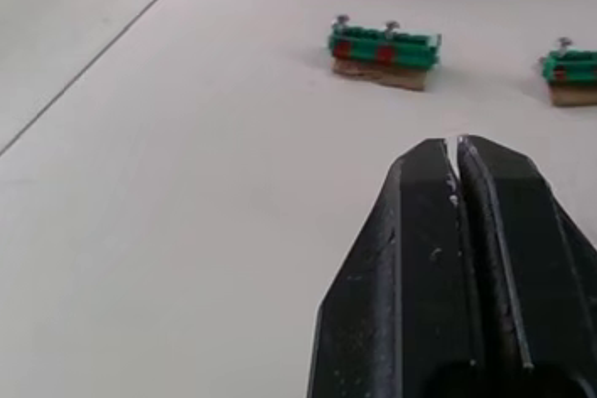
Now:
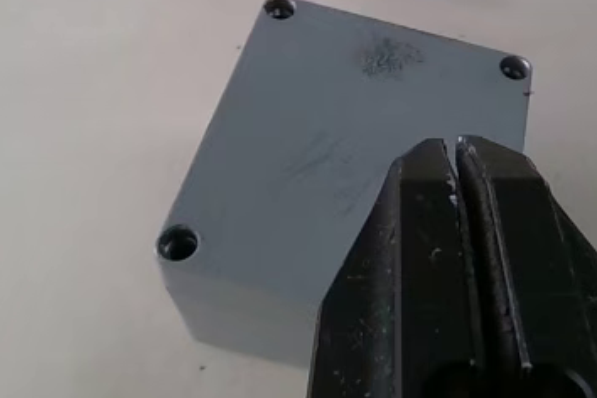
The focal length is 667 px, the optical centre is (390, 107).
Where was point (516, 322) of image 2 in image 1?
on the gripper
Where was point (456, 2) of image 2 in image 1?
out of view
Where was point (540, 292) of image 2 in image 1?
on the gripper
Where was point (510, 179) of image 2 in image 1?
on the gripper
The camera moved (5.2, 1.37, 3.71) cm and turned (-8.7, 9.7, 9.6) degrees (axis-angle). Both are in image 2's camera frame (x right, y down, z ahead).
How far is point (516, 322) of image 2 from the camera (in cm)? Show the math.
Match in image 1: it moves with the camera, so can't triangulate
Depth ≈ 6.0 cm
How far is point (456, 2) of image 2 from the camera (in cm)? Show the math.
Match in image 1: out of view, so can't triangulate
Depth ≈ 25.5 cm
